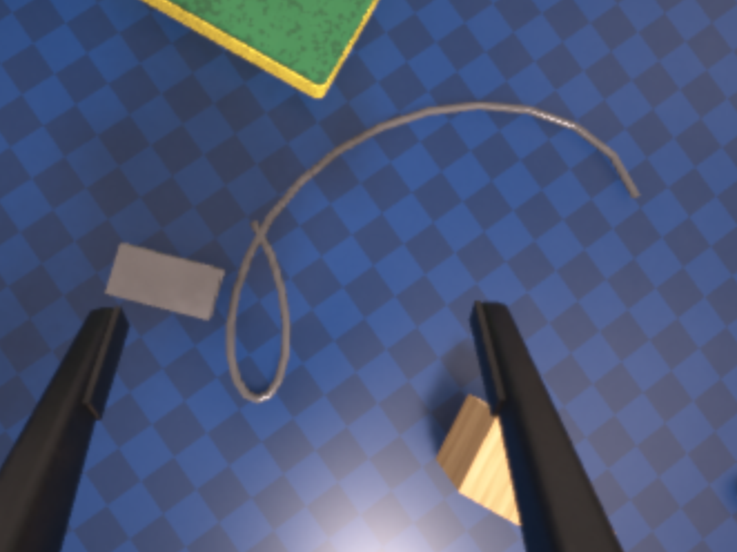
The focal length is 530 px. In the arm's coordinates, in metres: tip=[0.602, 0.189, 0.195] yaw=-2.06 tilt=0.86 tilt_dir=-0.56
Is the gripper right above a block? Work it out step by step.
Block: at (165, 281)
Going straight down, the gripper lands at: (294, 287)
Gap right in the image ≈ -0.053 m
Gap up in the image ≈ 0.004 m
Image right, in the arm's axes = (cos(yaw), sin(yaw)) = (cos(-2.06), sin(-2.06)) = (-0.470, -0.883)
Image up, in the arm's axes = (-sin(yaw), cos(yaw)) = (0.883, -0.470)
Move = gap right * image right + gap up * image up = -0.053 * (-0.470, -0.883) + 0.004 * (0.883, -0.470) = (0.028, 0.045) m
Goal = tip + move = (0.602, 0.189) + (0.028, 0.045) = (0.630, 0.234) m
Length of the move = sqrt(0.028^2 + 0.045^2) = 0.053 m
Lined up (within 0.02 m)? 0.053 >= 0.02, so no
